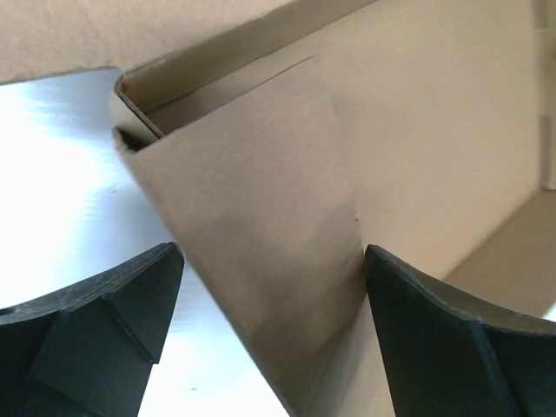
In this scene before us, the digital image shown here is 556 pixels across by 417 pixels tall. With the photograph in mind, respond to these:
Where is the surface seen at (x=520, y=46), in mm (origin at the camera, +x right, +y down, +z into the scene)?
(153, -102, 214)

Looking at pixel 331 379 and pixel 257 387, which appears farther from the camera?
pixel 257 387

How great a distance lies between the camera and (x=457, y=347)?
6.9cm

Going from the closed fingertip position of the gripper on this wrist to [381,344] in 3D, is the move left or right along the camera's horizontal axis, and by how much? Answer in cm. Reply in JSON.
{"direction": "right", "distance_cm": 4.1}

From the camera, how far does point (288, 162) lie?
0.11 meters

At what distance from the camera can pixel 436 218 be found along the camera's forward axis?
22.4cm

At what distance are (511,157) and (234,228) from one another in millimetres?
229

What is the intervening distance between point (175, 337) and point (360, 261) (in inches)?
4.82

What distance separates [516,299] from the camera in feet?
0.67

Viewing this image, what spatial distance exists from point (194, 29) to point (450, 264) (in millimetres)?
220

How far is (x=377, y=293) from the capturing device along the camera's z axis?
4.99 inches

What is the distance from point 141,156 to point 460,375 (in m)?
0.09

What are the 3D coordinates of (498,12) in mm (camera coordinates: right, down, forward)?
(129, -115, 199)

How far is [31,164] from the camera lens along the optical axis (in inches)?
5.76

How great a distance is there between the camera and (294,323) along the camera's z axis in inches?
4.82

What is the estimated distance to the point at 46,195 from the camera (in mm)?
152

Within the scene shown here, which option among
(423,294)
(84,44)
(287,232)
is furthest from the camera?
(84,44)

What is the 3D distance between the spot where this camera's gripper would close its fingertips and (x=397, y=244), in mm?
103

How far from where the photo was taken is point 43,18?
0.439 ft

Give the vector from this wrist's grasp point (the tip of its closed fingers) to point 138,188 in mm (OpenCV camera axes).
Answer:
(-64, -25, 14)

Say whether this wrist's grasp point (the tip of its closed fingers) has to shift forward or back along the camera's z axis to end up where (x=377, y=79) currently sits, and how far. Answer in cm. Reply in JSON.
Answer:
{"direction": "forward", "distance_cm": 2.9}

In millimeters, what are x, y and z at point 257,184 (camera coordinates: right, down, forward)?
(-7, -7, 106)

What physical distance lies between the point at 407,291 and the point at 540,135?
230 millimetres

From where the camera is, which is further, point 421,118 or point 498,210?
point 498,210

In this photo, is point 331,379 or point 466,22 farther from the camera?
point 466,22

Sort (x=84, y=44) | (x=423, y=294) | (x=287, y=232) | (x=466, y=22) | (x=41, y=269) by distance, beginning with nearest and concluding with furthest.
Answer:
(x=423, y=294), (x=287, y=232), (x=84, y=44), (x=41, y=269), (x=466, y=22)

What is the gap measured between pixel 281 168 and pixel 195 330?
0.438 ft
